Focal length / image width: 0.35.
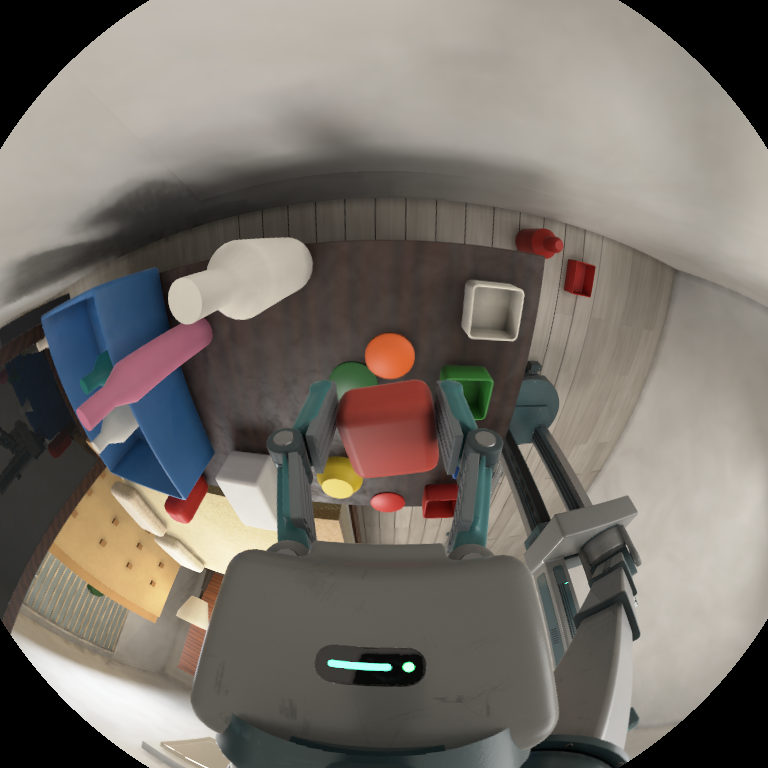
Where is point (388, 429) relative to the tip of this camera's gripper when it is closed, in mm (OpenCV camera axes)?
(1, 7, -8)

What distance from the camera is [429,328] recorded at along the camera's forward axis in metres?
0.464

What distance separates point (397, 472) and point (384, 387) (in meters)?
0.048

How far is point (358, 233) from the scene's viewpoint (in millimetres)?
1120

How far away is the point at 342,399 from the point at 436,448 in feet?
0.183

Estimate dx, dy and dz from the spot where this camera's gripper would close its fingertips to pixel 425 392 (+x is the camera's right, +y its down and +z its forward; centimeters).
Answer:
(2.0, -1.1, -0.3)

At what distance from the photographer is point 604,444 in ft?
5.699

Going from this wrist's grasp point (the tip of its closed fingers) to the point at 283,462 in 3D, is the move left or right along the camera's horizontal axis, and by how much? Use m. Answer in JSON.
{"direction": "left", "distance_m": 0.037}

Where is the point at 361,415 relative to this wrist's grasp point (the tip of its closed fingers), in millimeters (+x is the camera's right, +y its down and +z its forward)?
(-11, 0, -9)

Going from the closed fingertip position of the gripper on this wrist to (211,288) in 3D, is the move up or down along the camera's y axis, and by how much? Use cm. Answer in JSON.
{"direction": "up", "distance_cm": 10.1}

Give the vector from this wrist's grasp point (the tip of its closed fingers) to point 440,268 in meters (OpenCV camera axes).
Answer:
(0.092, -0.204, 0.276)

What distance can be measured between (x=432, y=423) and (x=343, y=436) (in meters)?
0.044

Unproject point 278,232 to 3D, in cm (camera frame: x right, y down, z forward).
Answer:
(-51.4, -73.9, 111.2)

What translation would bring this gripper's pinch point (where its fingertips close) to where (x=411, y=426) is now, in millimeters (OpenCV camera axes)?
(12, 5, -9)

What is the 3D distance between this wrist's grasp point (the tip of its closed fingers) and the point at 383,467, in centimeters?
3.1

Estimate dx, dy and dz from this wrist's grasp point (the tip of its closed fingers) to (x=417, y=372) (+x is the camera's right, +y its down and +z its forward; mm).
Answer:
(62, -36, 373)

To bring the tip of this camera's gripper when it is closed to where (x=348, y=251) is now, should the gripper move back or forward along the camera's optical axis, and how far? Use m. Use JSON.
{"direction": "forward", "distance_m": 0.267}

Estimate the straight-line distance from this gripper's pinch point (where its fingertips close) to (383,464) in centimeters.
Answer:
2.8

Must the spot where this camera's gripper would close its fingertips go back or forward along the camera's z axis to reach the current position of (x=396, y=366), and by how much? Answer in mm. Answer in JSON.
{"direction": "forward", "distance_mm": 356}

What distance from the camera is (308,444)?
10.6 centimetres
